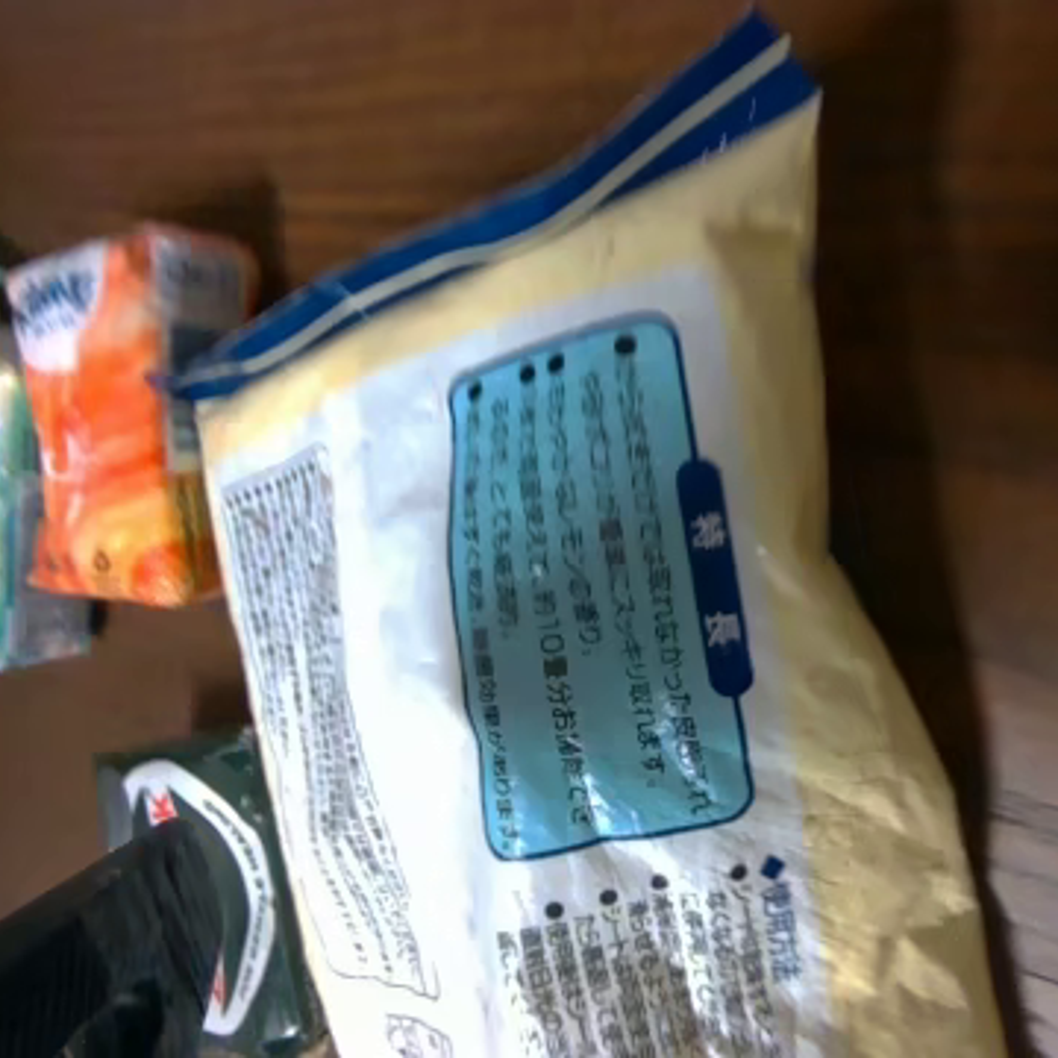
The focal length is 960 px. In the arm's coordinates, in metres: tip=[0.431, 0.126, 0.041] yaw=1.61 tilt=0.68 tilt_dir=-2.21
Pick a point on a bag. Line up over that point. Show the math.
Bag: pixel (612, 789)
Where the gripper would land: (734, 824)
Offset right in the image ≈ -0.014 m
Offset up in the image ≈ 0.004 m
Image right, in the arm's axes = (cos(yaw), sin(yaw)) = (cos(1.61), sin(1.61)) = (-0.039, 0.999)
Image up, in the arm's axes = (-sin(yaw), cos(yaw)) = (-0.999, -0.039)
Move = offset right × image right + offset up × image up = -0.014 × (-0.039, 0.999) + 0.004 × (-0.999, -0.039) = (-0.003, -0.014) m
Target = tip + move = (0.431, 0.126) + (-0.003, -0.014) = (0.428, 0.112) m
Distance to move = √((-0.003)² + (-0.014)²) = 0.014 m
Already lined up (within 0.02 m)? 0.014 < 0.02, so yes
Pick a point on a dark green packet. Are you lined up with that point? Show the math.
Dark green packet: pixel (180, 780)
Where the gripper would land: (734, 824)
Offset right in the image ≈ -0.127 m
Offset up in the image ≈ -0.018 m (measured parallel to the ground, though from here the point appears above the landing spot)
Image right, in the arm's axes = (cos(yaw), sin(yaw)) = (cos(1.61), sin(1.61)) = (-0.039, 0.999)
Image up, in the arm's axes = (-sin(yaw), cos(yaw)) = (-0.999, -0.039)
Move = offset right × image right + offset up × image up = -0.127 × (-0.039, 0.999) + (-0.018) × (-0.999, -0.039) = (0.023, -0.126) m
Target = tip + move = (0.431, 0.126) + (0.023, -0.126) = (0.454, 0.000) m
Distance to move = √(0.023² + (-0.126)²) = 0.128 m
Lined up (within 0.02 m)? 0.128 ≥ 0.02, so no
